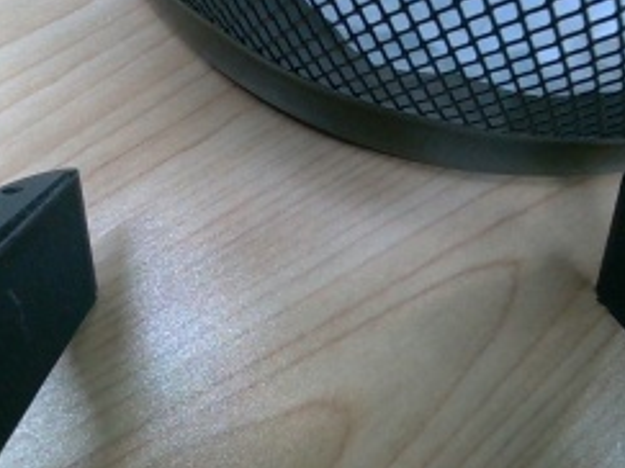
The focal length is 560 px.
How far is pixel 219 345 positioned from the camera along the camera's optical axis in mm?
95

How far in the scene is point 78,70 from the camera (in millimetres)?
114

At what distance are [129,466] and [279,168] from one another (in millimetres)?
57

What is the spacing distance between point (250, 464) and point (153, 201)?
0.161 ft

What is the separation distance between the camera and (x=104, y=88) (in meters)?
0.11

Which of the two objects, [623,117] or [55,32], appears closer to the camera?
[623,117]

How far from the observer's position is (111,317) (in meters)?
0.10

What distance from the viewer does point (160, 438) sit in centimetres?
9.0

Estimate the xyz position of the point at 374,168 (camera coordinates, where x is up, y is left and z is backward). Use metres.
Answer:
(0.013, -0.012, -0.108)

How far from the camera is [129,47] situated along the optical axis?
11.6cm

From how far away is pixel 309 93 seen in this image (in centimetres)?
9.9

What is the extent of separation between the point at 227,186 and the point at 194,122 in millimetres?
16

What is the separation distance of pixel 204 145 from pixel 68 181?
0.106 ft

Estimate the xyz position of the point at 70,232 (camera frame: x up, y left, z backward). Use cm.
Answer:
(0.0, 3.5, -8.2)

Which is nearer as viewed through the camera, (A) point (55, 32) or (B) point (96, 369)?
(B) point (96, 369)

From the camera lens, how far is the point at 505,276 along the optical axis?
101 mm

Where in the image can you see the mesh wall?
[541,14]
